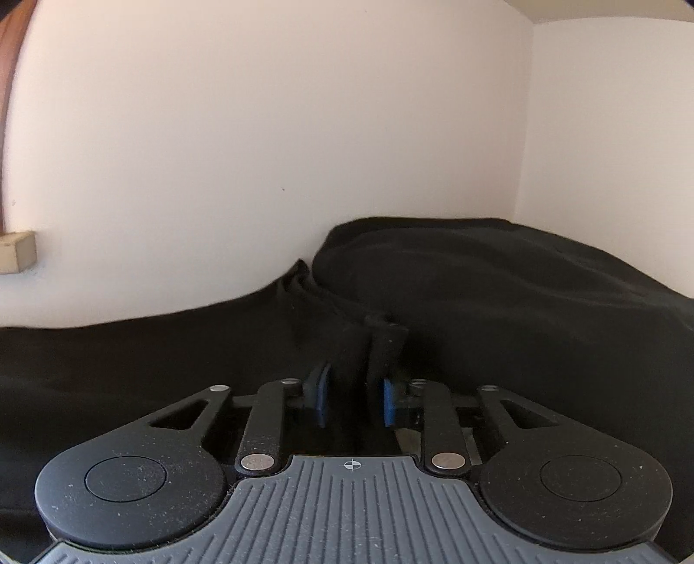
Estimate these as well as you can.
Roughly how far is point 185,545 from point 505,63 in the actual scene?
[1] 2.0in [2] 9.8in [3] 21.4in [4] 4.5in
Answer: [3] 21.4in
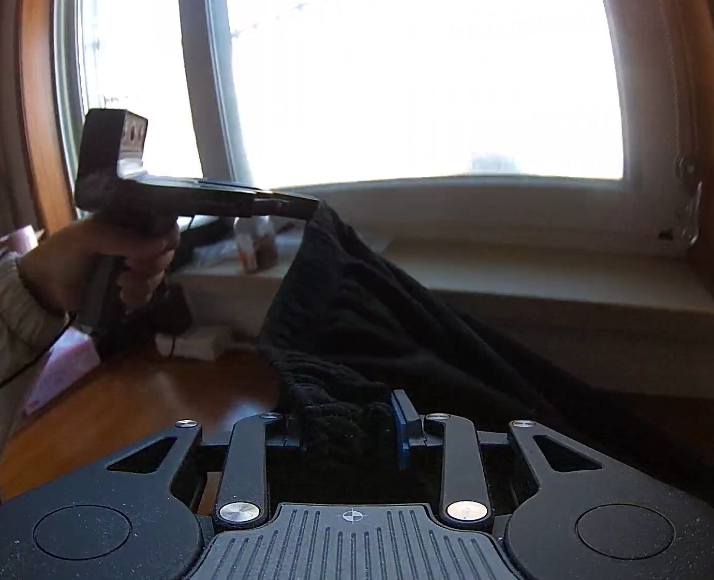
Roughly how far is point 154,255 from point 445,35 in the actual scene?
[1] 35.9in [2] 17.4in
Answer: [2] 17.4in
